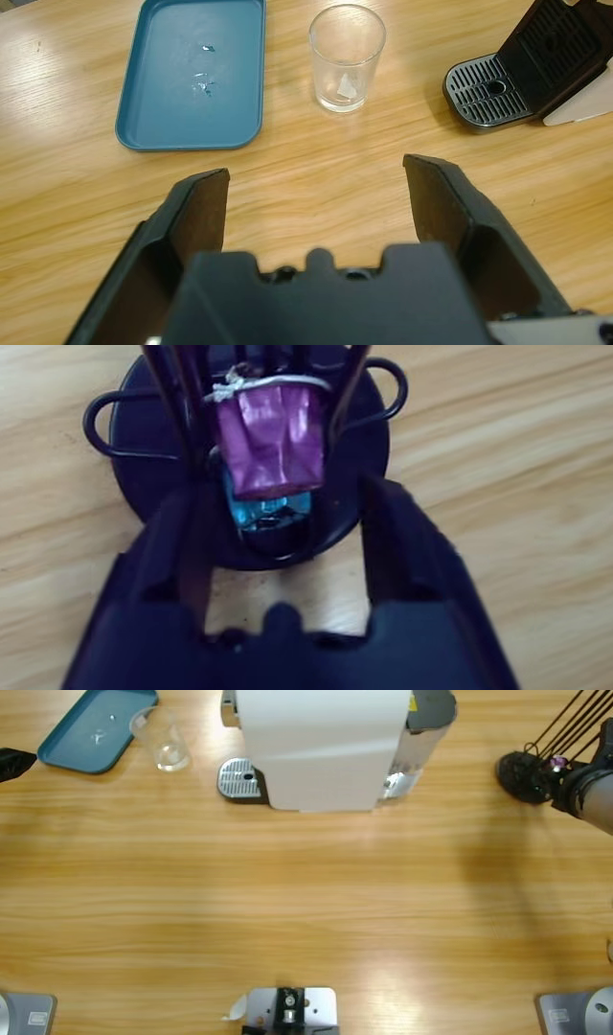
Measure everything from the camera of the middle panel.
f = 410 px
> Along the viewing direction, how far away is the purple capsule seen at [269, 441] (inches)? Round it. Write numbers in words.
four inches
> Judging by the image, how wide do you think the purple capsule seen at [269, 441] is (inches)? Round it. Write numbers in words.
one inch
